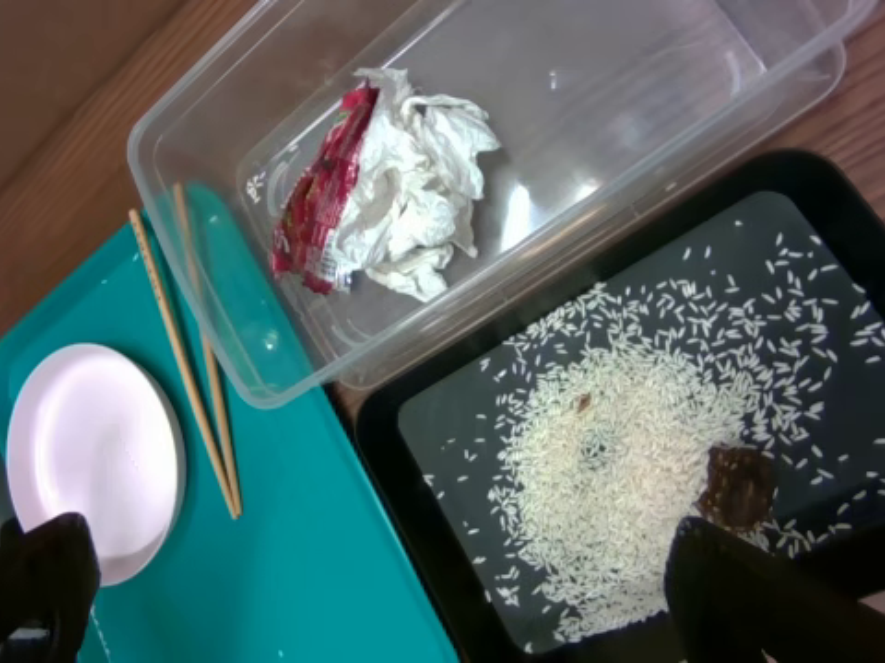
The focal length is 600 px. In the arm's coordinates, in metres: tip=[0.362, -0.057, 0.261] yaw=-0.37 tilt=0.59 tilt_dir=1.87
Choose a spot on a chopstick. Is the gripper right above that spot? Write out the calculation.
Chopstick: pixel (205, 424)
Where the gripper would land: (559, 400)
Offset right in the picture ~ -0.244 m
Offset up in the picture ~ -0.027 m
Picture right, in the arm's axes = (cos(yaw), sin(yaw)) = (cos(-0.37), sin(-0.37)) = (0.932, -0.362)
Picture up, in the arm's axes = (-sin(yaw), cos(yaw)) = (0.362, 0.932)
Move = offset right * picture right + offset up * picture up = -0.244 * (0.932, -0.362) + (-0.027) * (0.362, 0.932) = (-0.237, 0.063) m
New position = tip + move = (0.362, -0.057) + (-0.237, 0.063) = (0.125, 0.006) m
Length of the move = sqrt((-0.237)**2 + 0.063**2) = 0.245 m
Lined up (within 0.02 m)? 0.245 >= 0.02, so no
